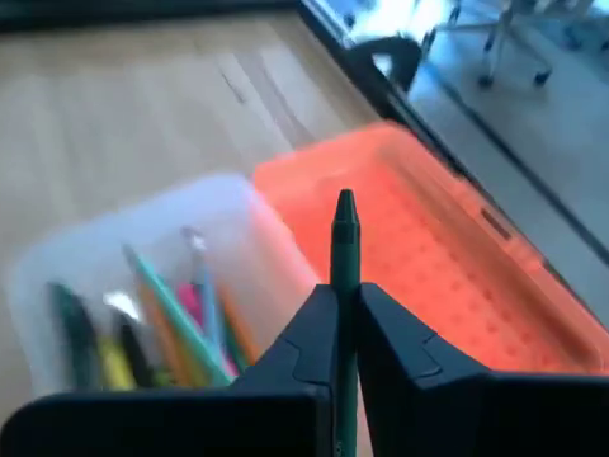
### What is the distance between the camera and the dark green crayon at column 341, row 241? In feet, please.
0.3

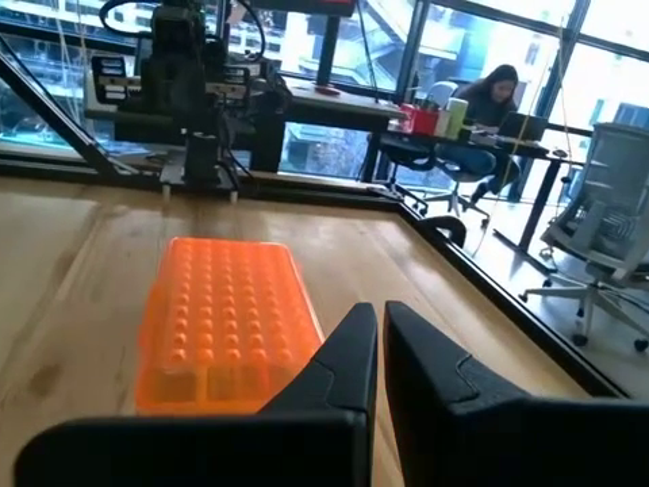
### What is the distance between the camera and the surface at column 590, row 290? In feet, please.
7.8

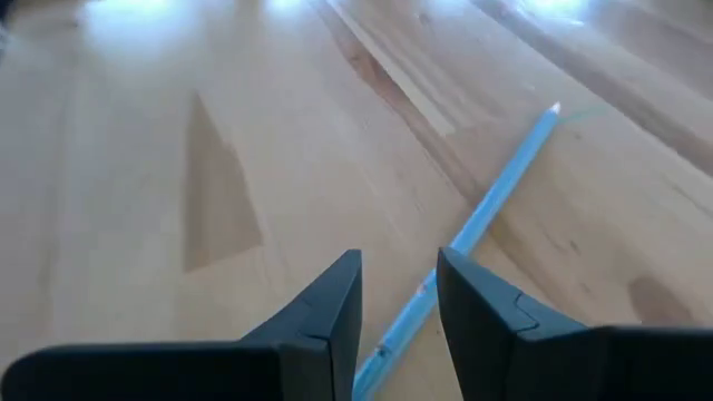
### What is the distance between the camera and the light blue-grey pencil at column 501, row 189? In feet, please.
0.5

